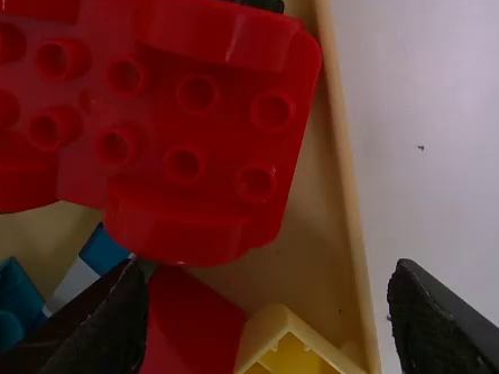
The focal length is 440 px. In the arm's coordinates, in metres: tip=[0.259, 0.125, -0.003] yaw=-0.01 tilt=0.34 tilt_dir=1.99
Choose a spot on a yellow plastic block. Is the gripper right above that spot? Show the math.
Yellow plastic block: pixel (283, 357)
Where the gripper would land: (278, 236)
Error right in the image ≈ 0.003 m
Error up in the image ≈ -0.025 m
Image right, in the arm's axes = (cos(yaw), sin(yaw)) = (cos(-0.01), sin(-0.01)) = (1.000, -0.010)
Image up, in the arm's axes = (-sin(yaw), cos(yaw)) = (0.010, 1.000)
Move = error right · image right + error up · image up = 0.003 · (1.000, -0.010) + (-0.025) · (0.010, 1.000) = (0.003, -0.025) m
New position = tip + move = (0.259, 0.125) + (0.003, -0.025) = (0.262, 0.100) m
Length of the move = √(0.003² + (-0.025)²) = 0.025 m
Lined up (within 0.02 m)? 0.025 ≥ 0.02, so no
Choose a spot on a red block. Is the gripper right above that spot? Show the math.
Red block: pixel (154, 106)
Where the gripper would land: (278, 236)
Error right in the image ≈ -0.024 m
Error up in the image ≈ 0.038 m
Image right, in the arm's axes = (cos(yaw), sin(yaw)) = (cos(-0.01), sin(-0.01)) = (1.000, -0.010)
Image up, in the arm's axes = (-sin(yaw), cos(yaw)) = (0.010, 1.000)
Move = error right · image right + error up · image up = -0.024 · (1.000, -0.010) + 0.038 · (0.010, 1.000) = (-0.024, 0.038) m
New position = tip + move = (0.259, 0.125) + (-0.024, 0.038) = (0.235, 0.163) m
Length of the move = √((-0.024)² + 0.038²) = 0.045 m
Lined up (within 0.02 m)? 0.045 ≥ 0.02, so no
